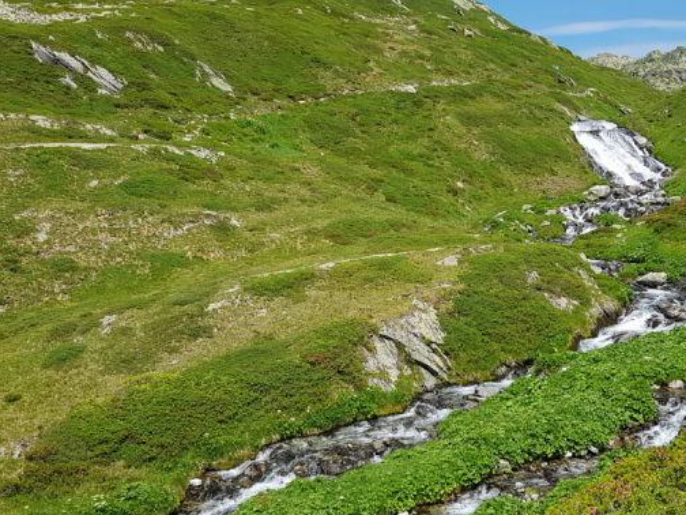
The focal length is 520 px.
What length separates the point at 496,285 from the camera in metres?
39.6

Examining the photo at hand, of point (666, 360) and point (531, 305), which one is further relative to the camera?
point (531, 305)

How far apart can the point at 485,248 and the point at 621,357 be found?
19.3 meters

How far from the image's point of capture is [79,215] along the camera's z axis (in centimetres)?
4954

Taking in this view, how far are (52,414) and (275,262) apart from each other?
24.7 m

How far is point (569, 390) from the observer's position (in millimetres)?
26597

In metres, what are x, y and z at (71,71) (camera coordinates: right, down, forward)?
(-39.21, -26.79, 78.18)

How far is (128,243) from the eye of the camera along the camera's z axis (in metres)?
48.7

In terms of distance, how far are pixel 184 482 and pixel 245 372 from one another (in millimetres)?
7607

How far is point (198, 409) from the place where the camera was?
27490 millimetres

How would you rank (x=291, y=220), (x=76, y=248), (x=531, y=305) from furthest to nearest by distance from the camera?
(x=291, y=220) > (x=76, y=248) > (x=531, y=305)

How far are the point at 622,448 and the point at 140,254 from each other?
135 feet

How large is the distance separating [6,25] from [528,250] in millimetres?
85000

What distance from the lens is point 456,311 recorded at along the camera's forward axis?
3627 centimetres

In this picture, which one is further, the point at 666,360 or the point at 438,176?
the point at 438,176

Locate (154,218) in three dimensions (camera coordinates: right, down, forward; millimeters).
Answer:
(-18518, -3736, 52228)

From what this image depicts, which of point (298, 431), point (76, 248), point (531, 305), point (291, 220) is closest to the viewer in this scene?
point (298, 431)

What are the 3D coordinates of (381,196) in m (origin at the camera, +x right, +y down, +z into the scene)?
(5.34, -8.06, 69.84)

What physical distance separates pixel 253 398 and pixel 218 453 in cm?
381

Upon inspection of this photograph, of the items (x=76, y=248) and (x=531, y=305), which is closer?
(x=531, y=305)

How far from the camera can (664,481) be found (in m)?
14.1

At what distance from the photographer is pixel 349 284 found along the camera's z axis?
40.5 m

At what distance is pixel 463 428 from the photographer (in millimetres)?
24668
